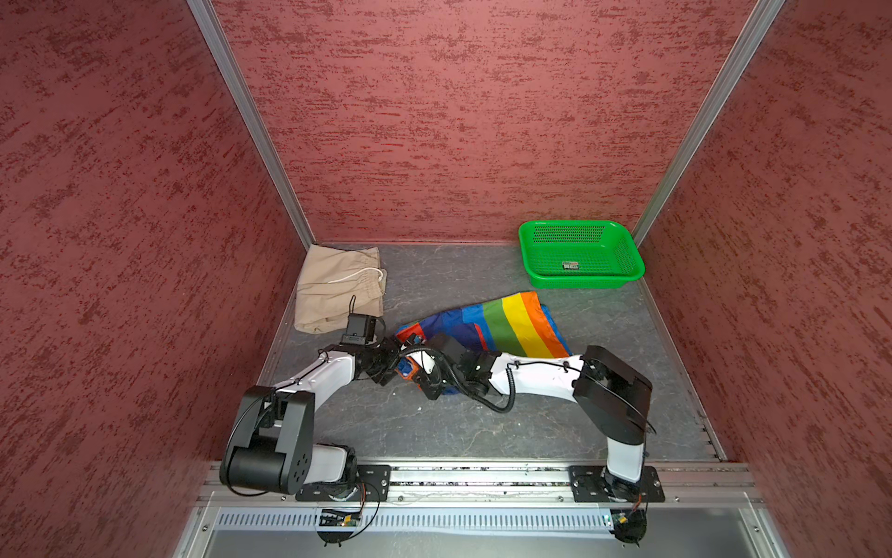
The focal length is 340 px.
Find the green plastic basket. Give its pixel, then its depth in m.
(599, 255), 1.212 m
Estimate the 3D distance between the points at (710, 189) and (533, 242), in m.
0.525
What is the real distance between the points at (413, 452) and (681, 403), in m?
0.703
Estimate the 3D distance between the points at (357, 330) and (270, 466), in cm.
33.5
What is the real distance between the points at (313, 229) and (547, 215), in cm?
83.6
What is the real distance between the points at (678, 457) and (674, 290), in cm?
48.1
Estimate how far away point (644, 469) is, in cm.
64.3
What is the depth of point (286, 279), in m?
1.125
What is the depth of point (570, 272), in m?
1.160
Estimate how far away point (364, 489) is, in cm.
73.8
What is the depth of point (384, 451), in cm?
79.7
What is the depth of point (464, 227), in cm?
121.5
